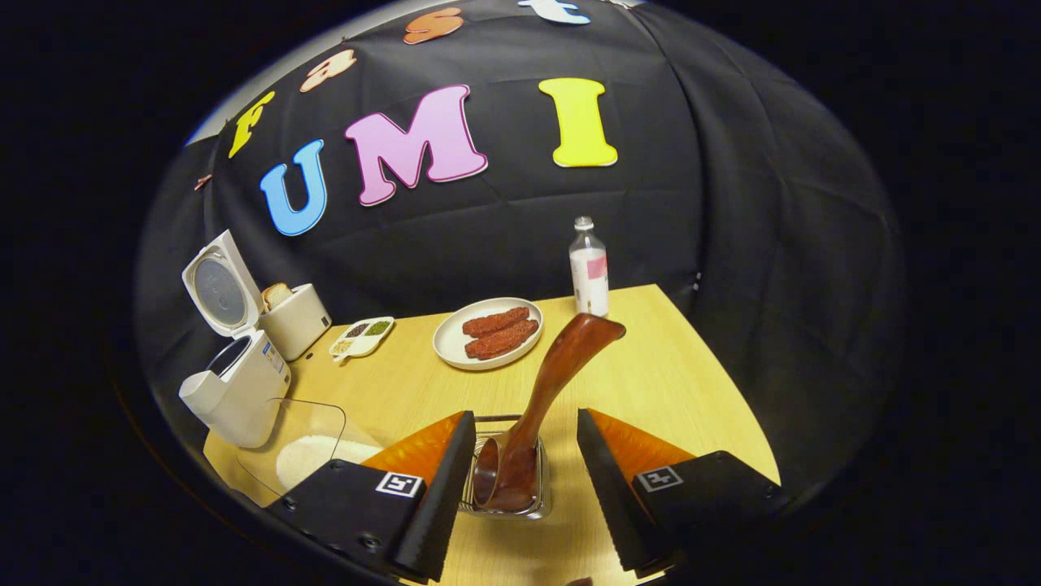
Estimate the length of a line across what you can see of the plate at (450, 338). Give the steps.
Physical size ≈ 20.3 cm
Opposite edges: (435, 352), (541, 316)
Size in the image = √((541 − 435)² + (352 − 316)²) = 112 px
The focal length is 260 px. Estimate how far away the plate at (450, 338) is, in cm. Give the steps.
Distance from the camera = focal length × physical size ÷ size in the image = 260 × 20.3 ÷ 112 = 47.1 cm
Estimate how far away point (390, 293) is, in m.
0.70
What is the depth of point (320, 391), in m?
0.37
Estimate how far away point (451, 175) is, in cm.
54.2
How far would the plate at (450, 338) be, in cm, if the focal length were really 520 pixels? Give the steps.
Distance from the camera = focal length × physical size ÷ size in the image = 520 × 20.3 ÷ 112 = 94.2 cm
